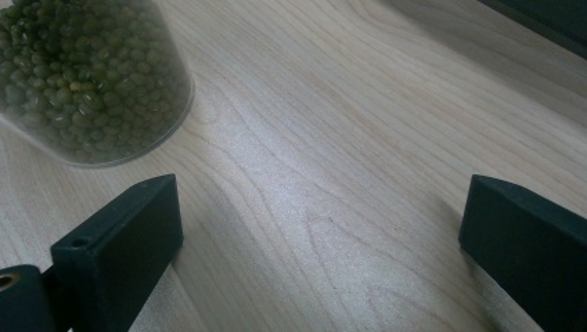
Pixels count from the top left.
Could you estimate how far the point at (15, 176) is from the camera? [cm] 11.5 cm.
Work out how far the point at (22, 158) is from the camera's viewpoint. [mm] 118 mm.
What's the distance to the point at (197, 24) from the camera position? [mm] 148 mm.
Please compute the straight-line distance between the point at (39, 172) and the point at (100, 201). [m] 0.037 m.
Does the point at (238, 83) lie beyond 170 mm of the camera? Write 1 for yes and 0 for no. 0
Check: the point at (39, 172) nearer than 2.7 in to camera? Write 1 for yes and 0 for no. 0
